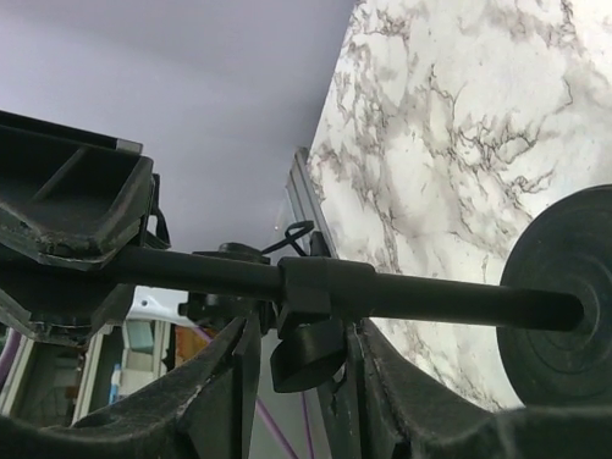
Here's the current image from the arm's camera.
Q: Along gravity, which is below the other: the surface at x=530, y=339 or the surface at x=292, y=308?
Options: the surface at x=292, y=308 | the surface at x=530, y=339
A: the surface at x=530, y=339
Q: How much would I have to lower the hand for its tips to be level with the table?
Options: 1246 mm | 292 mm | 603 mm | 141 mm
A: 141 mm
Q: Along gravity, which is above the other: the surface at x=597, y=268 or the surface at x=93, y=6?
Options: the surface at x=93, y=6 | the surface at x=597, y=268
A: the surface at x=93, y=6
